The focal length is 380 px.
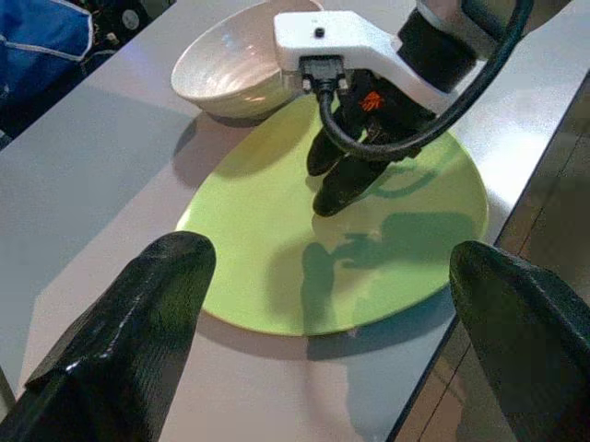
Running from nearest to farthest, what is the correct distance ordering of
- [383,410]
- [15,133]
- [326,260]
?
[383,410] → [326,260] → [15,133]

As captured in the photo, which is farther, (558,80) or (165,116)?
(165,116)

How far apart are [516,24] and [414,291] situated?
0.13 meters

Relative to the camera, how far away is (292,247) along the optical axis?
26.3 centimetres

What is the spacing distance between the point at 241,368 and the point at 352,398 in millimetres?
70

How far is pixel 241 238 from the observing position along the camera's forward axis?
28.1cm

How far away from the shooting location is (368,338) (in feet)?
0.67

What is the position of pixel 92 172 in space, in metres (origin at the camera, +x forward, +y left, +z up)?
(0.446, 0.246, 0.053)

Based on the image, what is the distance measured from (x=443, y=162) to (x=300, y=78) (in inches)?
4.80

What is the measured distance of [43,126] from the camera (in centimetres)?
59.9

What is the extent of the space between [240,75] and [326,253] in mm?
269

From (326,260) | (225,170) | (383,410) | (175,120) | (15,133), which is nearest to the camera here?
(383,410)

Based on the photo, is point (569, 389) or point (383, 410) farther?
point (383, 410)

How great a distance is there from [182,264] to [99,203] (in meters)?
0.37

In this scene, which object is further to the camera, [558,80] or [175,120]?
[175,120]

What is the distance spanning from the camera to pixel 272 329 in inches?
8.85

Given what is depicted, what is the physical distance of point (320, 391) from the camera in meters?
0.20

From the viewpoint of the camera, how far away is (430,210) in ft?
0.78

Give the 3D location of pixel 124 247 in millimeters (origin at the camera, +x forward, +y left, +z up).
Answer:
(340, 158, -27)

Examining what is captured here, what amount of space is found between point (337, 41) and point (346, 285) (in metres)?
0.14

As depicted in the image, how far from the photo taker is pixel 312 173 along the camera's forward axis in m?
0.30

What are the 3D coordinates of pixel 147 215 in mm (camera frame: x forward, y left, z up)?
(356, 144, 2)

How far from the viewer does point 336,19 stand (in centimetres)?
19.1
